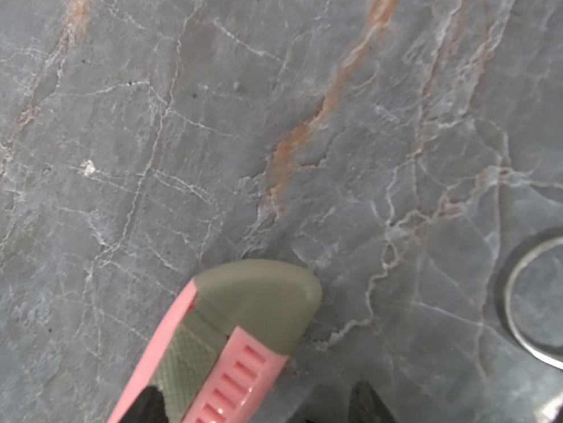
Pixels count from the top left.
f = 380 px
The estimated distance from point x=117, y=384 to the marbled grey table at x=51, y=97 is 10.2 centimeters.
The marbled grey table at x=51, y=97 has a depth from the camera of 14.0 centimeters.
The camera sees point x=68, y=392 at a depth of 13.6 centimeters.
Between point x=7, y=160 and point x=549, y=133, the object deeper in the scene is point x=7, y=160.
Point x=117, y=384 is at a depth of 13.0 centimeters.
The image puts point x=105, y=101 at a depth of 13.3 centimeters.
Looking through the camera, point x=54, y=296 is about 13.9 centimeters away.
